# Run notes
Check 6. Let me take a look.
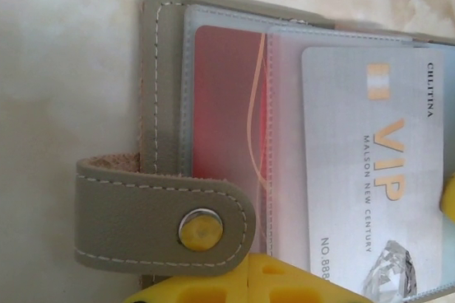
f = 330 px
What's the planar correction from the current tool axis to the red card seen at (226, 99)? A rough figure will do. To center the red card seen at (226, 99) on the tool axis, the gripper moves 1 cm left and 5 cm up.
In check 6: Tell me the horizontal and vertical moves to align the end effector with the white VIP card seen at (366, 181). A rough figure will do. Getting the TCP in line with the white VIP card seen at (366, 181) takes 4 cm right and 2 cm up.
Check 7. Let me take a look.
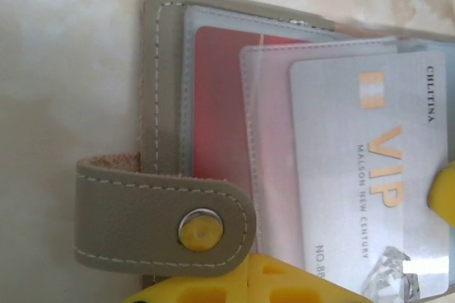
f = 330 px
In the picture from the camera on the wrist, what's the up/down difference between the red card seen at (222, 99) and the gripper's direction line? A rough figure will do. On the wrist cam picture, the red card seen at (222, 99) is away from where the fingers aim, vertically, by 5 cm up.
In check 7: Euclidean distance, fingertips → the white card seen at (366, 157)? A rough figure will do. The white card seen at (366, 157) is located 5 cm from the end effector's fingertips.
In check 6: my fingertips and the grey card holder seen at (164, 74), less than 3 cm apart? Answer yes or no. No
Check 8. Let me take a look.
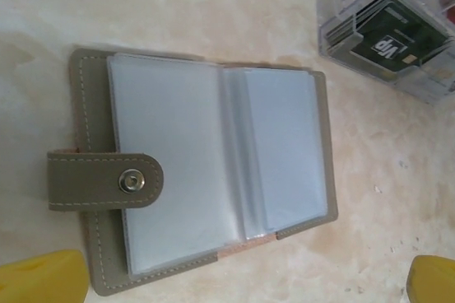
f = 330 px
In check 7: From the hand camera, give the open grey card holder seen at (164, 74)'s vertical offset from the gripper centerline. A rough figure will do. According to the wrist camera, the open grey card holder seen at (164, 74) sits relative to the claw's center line at 5 cm up.
